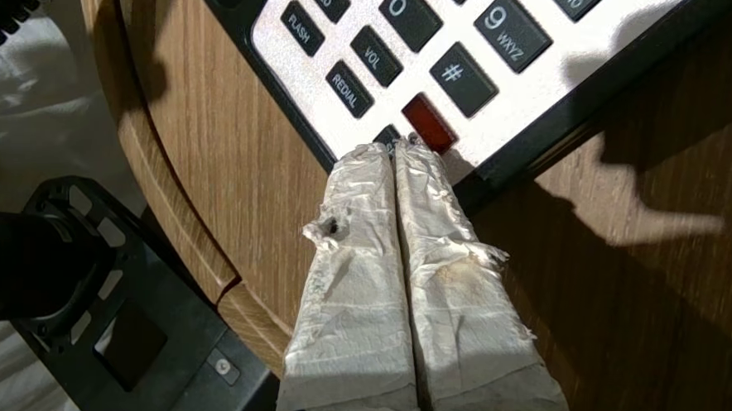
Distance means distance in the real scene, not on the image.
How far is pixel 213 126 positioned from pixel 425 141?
114 millimetres

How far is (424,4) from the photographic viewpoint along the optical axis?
0.131m

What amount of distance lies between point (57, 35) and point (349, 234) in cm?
42.1

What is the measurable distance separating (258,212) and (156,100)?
79mm

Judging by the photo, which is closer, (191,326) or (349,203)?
(349,203)

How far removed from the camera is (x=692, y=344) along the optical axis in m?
0.147

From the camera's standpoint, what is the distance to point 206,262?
0.224m

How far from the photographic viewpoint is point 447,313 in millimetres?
80

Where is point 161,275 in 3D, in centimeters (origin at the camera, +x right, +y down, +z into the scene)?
(-15.9, 5.5, 41.0)

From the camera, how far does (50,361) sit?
43.2 cm

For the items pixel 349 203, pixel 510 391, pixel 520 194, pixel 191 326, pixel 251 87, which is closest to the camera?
pixel 510 391

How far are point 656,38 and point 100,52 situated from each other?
24.3 cm

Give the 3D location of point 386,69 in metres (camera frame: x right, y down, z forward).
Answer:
(0.005, -0.036, 0.142)

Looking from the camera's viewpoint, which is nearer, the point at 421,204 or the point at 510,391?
the point at 510,391

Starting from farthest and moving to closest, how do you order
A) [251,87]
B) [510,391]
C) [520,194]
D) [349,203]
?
[251,87], [520,194], [349,203], [510,391]

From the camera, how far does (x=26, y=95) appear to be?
16.69 inches

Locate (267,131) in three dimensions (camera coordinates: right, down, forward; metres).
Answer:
(-0.038, -0.028, 0.204)

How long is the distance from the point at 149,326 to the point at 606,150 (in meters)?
0.366

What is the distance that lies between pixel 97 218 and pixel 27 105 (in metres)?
0.112

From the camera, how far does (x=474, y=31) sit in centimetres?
12.5

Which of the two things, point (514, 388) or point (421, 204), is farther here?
point (421, 204)

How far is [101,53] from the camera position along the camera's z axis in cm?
25.4

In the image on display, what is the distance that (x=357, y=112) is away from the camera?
0.152 m
